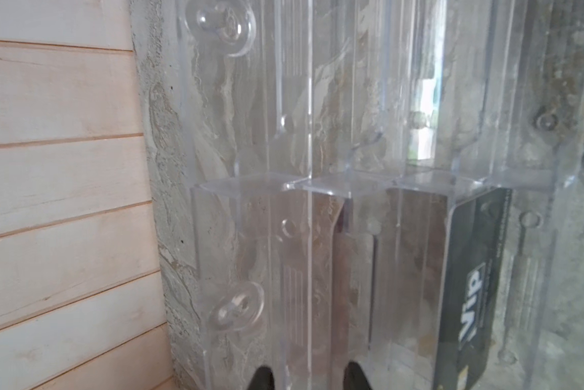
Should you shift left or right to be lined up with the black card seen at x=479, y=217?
right
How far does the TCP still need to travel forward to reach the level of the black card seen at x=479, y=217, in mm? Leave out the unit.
42
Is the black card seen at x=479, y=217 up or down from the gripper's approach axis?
up
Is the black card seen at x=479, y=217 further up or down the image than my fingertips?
up
